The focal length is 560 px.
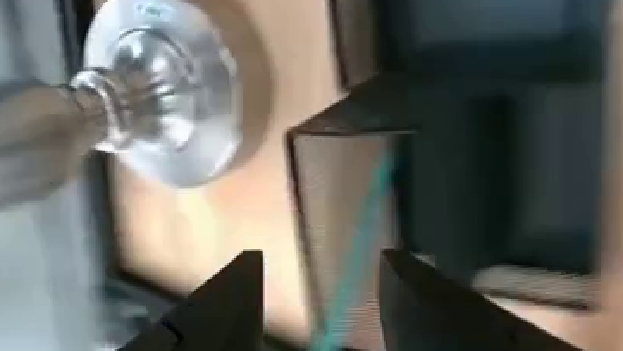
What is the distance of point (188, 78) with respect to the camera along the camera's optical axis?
0.311 meters

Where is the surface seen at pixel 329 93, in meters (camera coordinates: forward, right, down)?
(0.316, 0.010, -0.046)

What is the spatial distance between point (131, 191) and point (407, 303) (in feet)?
1.239

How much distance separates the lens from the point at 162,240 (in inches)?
17.09

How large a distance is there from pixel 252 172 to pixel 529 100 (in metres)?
0.175

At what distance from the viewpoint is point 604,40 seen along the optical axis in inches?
9.53

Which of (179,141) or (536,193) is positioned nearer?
(536,193)

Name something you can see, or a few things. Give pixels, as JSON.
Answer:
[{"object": "black mesh organizer", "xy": [341, 238]}]

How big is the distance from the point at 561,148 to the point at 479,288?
91mm

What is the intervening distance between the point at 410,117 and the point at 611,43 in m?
0.098

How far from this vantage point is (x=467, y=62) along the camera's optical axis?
0.273m

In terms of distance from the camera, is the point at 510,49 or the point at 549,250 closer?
the point at 510,49

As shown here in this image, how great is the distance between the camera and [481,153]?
0.928ft

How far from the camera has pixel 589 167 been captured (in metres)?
0.261

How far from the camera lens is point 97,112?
277 mm

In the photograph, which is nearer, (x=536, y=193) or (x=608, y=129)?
(x=608, y=129)

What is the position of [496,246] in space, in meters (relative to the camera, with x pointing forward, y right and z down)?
(0.296, 0.096, 0.037)

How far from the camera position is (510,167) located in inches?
10.95
